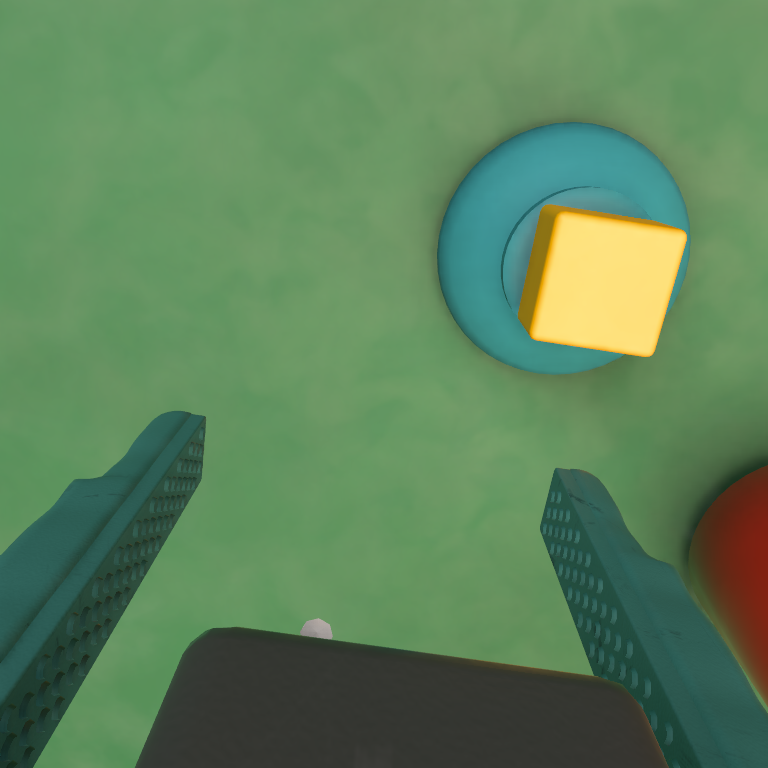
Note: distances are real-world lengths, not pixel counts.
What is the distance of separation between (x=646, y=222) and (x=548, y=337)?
49 mm

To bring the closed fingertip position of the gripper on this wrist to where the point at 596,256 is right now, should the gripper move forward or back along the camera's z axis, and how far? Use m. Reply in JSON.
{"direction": "forward", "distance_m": 0.064}

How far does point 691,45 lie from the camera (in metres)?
0.278

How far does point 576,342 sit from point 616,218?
42mm

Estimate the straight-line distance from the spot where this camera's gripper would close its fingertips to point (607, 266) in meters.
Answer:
0.116

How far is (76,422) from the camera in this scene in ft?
1.099

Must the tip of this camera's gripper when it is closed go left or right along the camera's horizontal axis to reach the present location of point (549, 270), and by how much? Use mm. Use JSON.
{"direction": "right", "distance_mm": 56}

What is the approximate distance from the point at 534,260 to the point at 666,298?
0.046 m

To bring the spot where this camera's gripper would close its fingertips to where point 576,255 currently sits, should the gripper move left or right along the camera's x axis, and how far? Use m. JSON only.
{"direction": "right", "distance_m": 0.064}

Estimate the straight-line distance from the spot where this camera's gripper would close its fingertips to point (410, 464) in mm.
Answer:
173

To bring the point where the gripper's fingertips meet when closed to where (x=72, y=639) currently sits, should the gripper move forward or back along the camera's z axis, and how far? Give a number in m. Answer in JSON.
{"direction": "back", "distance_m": 0.070}

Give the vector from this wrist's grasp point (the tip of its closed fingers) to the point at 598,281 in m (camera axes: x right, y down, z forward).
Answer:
(0.072, -0.055, 0.067)

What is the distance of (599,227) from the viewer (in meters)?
0.229

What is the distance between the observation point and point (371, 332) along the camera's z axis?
31.8 centimetres

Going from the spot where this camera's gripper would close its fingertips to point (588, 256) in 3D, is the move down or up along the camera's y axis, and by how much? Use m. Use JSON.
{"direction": "up", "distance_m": 0.063}

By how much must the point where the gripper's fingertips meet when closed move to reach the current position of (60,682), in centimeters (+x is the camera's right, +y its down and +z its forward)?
(-4.1, 1.8, -7.4)

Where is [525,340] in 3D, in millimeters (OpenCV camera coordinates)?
(57, -18, 288)

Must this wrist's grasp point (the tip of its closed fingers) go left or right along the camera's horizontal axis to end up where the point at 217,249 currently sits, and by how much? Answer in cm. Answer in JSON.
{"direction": "left", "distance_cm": 7.0}

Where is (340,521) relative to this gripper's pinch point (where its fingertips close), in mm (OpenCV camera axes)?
(-20, 47, 182)

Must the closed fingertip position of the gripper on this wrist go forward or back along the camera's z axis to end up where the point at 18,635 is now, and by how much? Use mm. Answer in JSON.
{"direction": "back", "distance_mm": 79}
